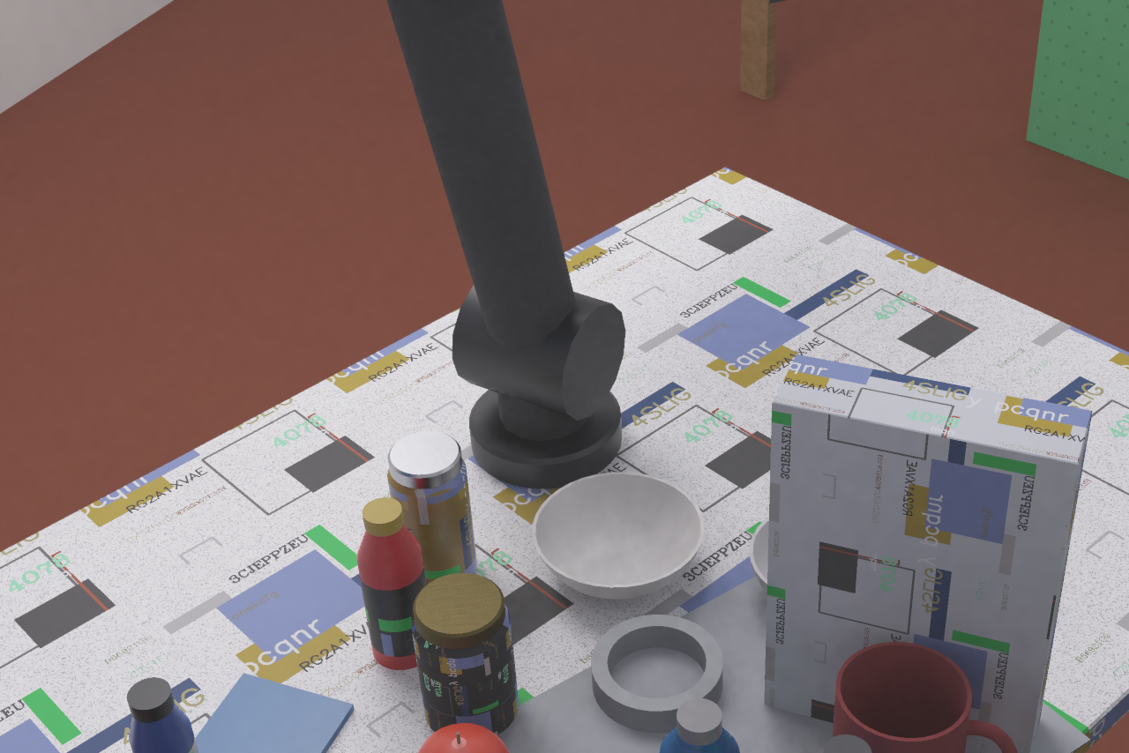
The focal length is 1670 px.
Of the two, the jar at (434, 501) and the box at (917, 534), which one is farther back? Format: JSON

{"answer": "jar"}

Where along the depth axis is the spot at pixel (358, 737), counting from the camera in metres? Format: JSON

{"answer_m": 1.27}

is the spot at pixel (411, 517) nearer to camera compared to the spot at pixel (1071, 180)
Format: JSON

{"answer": true}

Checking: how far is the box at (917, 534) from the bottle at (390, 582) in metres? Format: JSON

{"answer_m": 0.40}

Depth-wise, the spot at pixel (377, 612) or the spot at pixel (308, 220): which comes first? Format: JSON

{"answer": "spot at pixel (377, 612)"}

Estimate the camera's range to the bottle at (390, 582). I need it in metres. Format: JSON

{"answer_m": 1.27}

